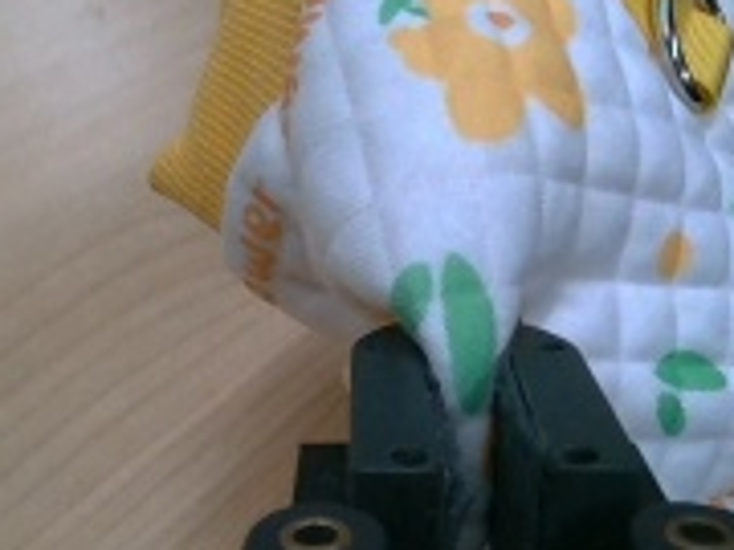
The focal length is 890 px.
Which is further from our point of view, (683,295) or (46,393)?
(46,393)

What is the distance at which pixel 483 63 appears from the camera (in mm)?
101

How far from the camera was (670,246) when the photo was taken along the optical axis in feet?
0.420

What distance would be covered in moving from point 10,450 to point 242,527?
0.060m

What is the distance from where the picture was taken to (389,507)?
0.237 ft

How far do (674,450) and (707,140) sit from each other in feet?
0.169

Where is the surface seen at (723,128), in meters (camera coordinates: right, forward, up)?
(0.059, 0.149, 0.024)

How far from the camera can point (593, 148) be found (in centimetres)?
11.1

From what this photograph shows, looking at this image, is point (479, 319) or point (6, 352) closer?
point (479, 319)

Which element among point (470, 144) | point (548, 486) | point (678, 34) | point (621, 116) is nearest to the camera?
point (548, 486)

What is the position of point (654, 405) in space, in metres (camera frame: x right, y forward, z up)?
(0.039, 0.118, -0.018)

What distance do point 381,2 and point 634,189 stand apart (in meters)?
0.043

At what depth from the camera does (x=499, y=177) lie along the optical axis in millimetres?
95

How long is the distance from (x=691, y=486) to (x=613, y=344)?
0.030 metres

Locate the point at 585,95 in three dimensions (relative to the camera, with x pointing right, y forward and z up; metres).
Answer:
(0.027, 0.112, 0.022)

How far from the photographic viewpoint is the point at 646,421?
11.8 centimetres

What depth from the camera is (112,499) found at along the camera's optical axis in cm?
20.6

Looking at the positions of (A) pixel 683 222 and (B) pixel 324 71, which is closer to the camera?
(B) pixel 324 71

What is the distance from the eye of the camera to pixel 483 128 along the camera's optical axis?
9.6cm

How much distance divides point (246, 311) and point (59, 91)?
0.110 metres

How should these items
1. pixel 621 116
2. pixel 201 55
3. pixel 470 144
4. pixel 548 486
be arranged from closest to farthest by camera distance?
pixel 548 486
pixel 470 144
pixel 621 116
pixel 201 55

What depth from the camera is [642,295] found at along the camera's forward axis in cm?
12.2

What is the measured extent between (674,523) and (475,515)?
0.028 metres
